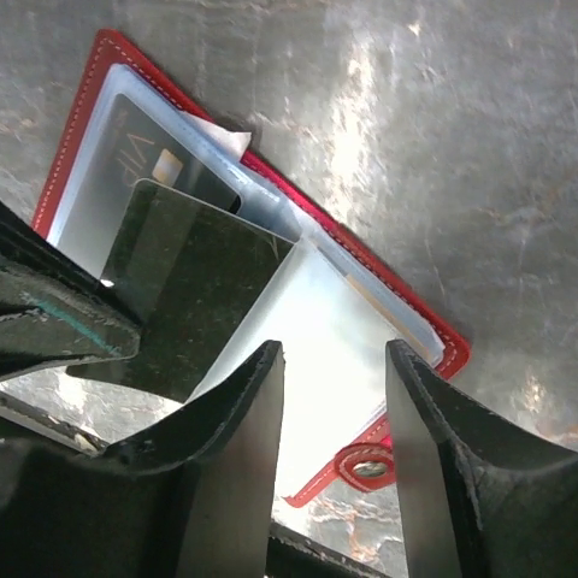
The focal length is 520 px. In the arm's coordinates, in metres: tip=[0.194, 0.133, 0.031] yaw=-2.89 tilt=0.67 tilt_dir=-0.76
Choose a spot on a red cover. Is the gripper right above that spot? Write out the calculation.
Red cover: pixel (113, 51)
Spot straight below the gripper: (364, 321)
Offset right in the image ≈ -0.089 m
Offset up in the image ≈ 0.084 m
Image right, in the arm's axes = (cos(yaw), sin(yaw)) = (cos(-2.89), sin(-2.89)) = (-0.969, -0.249)
Image up, in the arm's axes = (-sin(yaw), cos(yaw)) = (0.249, -0.969)
Move = offset right · image right + offset up · image up = -0.089 · (-0.969, -0.249) + 0.084 · (0.249, -0.969) = (0.107, -0.059) m
New position = tip + move = (0.194, 0.133) + (0.107, -0.059) = (0.301, 0.074) m
Distance to move = √(0.107² + (-0.059)²) = 0.122 m
Lined up (within 0.02 m)? 0.122 ≥ 0.02, so no
